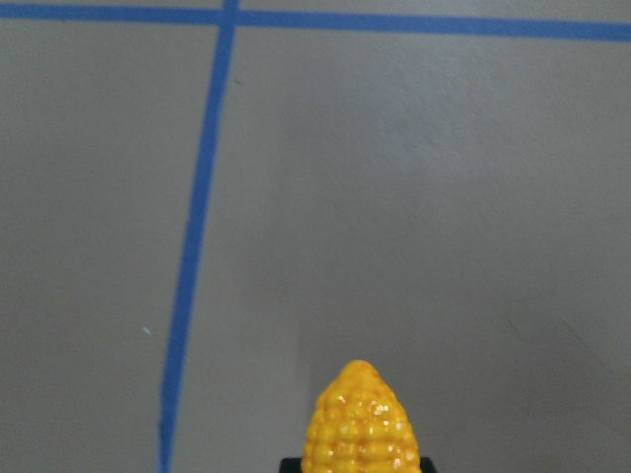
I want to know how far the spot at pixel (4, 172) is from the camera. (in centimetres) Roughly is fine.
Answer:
26 cm
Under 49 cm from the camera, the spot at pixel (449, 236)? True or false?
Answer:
True
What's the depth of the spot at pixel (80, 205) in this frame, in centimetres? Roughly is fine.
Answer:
25 cm
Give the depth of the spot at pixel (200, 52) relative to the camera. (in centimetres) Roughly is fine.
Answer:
26 cm
